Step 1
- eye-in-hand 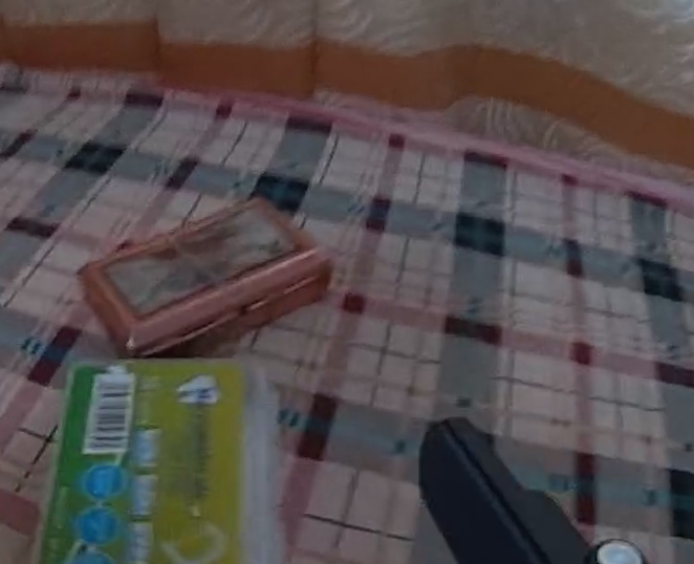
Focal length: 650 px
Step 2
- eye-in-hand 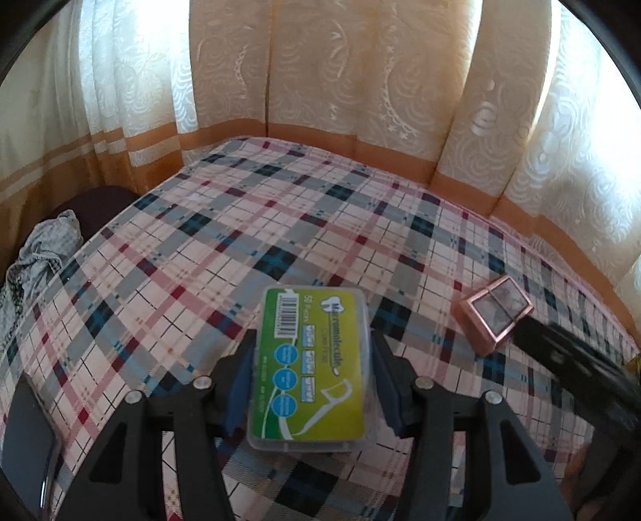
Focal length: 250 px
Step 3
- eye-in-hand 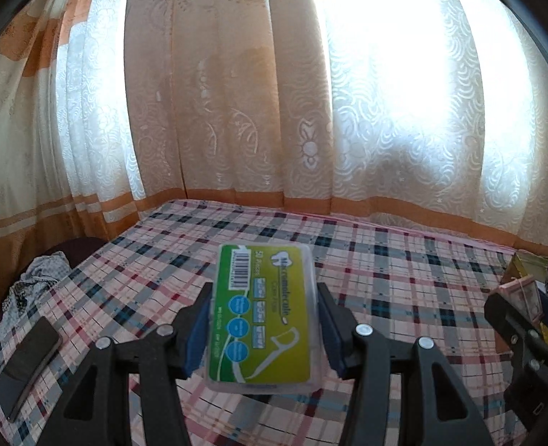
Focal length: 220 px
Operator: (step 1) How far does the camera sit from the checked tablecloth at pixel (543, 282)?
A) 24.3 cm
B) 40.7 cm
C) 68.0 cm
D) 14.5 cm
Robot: A
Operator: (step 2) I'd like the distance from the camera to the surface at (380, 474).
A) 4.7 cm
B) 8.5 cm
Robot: B
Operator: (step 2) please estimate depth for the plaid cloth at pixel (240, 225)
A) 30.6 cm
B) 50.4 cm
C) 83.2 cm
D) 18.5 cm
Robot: D
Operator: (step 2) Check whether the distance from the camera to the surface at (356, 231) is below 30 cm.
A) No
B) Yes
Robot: B
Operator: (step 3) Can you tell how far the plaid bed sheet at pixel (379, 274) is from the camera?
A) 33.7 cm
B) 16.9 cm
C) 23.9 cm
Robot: C
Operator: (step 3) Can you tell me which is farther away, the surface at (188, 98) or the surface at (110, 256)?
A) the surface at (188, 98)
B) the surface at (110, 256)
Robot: A
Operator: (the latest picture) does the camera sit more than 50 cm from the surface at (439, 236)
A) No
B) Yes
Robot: A
